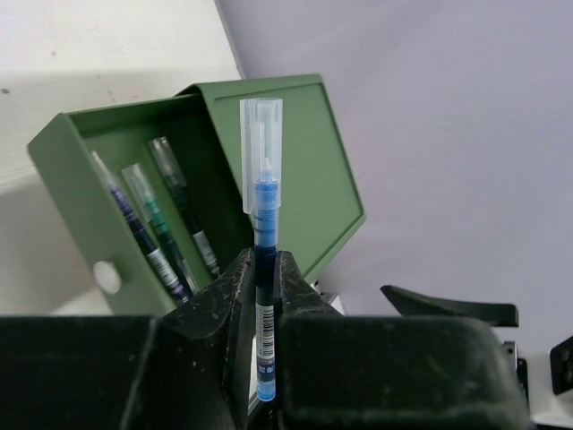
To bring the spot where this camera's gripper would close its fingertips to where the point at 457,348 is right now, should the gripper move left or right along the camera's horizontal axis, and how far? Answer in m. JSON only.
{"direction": "right", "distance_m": 0.022}

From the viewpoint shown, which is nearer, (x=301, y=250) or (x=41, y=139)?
(x=41, y=139)

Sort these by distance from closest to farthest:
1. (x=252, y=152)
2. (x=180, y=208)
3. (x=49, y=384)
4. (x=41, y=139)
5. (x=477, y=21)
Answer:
(x=49, y=384)
(x=252, y=152)
(x=41, y=139)
(x=180, y=208)
(x=477, y=21)

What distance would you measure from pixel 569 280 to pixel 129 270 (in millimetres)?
663

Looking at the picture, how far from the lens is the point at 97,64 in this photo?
41.9 centimetres

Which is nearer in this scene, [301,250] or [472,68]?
[301,250]

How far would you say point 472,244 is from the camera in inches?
24.23

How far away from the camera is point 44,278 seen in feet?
1.120

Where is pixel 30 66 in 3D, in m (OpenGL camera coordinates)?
(-0.258, 0.157, -0.360)

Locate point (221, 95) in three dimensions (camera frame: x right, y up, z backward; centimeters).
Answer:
(-4.4, 9.2, -26.4)

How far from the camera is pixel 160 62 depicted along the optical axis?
0.503 meters

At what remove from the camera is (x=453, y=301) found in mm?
346

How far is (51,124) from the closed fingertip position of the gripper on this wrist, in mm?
147

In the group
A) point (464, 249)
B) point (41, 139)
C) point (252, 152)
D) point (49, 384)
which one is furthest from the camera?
point (464, 249)

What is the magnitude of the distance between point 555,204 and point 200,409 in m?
0.640

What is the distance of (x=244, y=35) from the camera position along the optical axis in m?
0.676

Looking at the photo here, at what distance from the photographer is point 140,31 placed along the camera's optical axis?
0.482m

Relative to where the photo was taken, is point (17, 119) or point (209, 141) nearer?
point (209, 141)

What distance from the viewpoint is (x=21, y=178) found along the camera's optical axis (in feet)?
1.106

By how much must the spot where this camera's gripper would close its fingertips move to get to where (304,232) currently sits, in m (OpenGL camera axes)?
(0.029, 0.004, -0.181)

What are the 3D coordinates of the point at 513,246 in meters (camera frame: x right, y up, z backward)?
(0.391, -0.047, -0.582)

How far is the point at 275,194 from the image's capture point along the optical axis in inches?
5.35

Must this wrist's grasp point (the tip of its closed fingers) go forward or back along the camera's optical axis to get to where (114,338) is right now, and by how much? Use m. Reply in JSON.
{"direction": "back", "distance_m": 0.111}

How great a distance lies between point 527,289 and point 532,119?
0.287 m

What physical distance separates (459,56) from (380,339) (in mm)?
615

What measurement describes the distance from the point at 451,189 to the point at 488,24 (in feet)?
0.820

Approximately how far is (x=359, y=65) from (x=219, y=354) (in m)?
0.613
